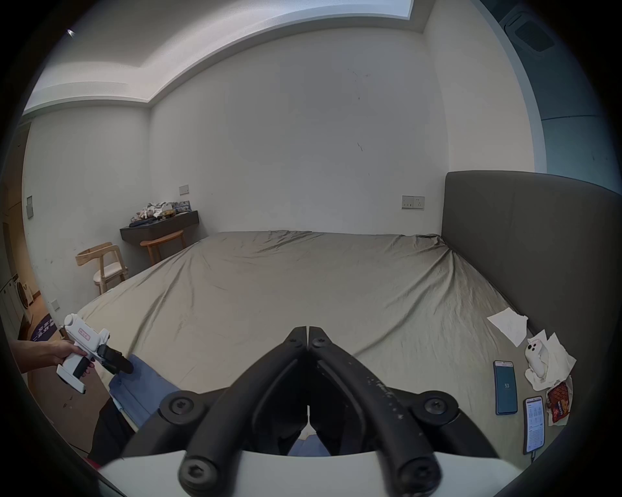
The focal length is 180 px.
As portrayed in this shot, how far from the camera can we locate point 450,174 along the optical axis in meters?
0.93

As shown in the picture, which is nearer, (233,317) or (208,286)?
(233,317)

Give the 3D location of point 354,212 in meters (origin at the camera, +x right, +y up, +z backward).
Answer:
(0.321, 0.275, -1.328)

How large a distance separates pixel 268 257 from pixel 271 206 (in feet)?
1.99

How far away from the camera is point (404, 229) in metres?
1.27

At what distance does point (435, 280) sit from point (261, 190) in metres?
1.37

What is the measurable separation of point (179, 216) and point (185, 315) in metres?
1.36

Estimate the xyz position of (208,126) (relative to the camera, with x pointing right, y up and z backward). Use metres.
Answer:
(-0.978, 1.174, -1.325)

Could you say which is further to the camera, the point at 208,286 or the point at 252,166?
the point at 252,166

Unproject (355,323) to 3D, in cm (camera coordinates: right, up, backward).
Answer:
(13.1, -22.0, -50.8)

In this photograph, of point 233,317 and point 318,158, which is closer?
point 233,317

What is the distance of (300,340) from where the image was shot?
0.09 metres

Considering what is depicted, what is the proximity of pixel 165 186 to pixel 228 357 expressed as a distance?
2.27 m

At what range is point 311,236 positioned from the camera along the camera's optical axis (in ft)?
4.38

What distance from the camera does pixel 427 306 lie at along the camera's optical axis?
52.7 centimetres

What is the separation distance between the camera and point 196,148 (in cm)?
143.1

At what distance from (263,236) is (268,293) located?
83.1 cm

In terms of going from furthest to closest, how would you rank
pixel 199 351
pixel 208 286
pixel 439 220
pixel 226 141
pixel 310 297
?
pixel 226 141
pixel 439 220
pixel 208 286
pixel 310 297
pixel 199 351

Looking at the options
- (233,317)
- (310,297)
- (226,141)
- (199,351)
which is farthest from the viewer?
(226,141)

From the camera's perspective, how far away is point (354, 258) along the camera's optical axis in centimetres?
94.4

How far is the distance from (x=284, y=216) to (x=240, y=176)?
1.752ft

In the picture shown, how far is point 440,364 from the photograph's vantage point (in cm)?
31.7

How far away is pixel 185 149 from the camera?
1.46 m
